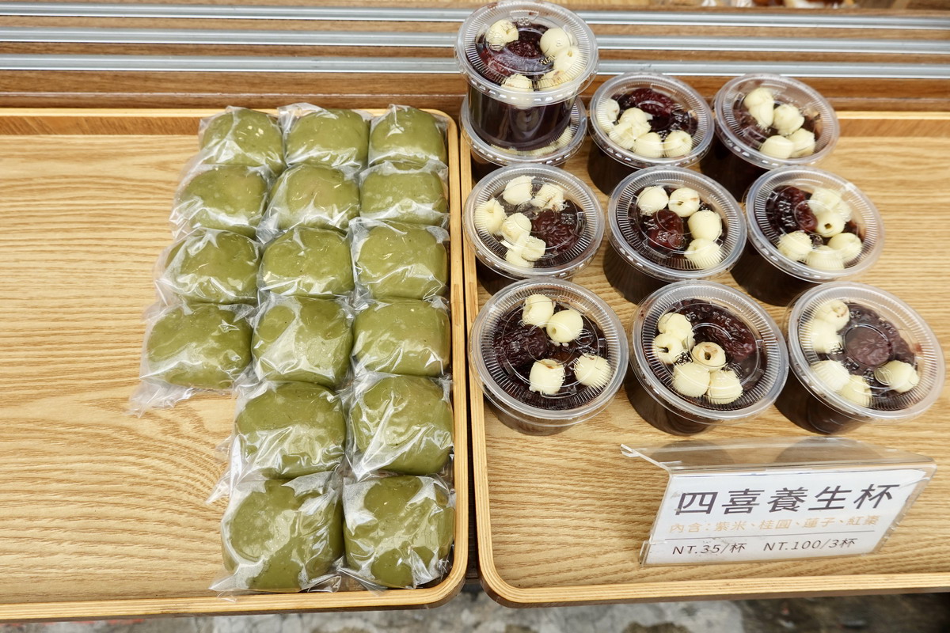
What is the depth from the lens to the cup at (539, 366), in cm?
34.7
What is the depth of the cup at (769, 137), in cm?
43.0
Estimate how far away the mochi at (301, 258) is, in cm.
37.2
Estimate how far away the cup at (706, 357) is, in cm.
34.9
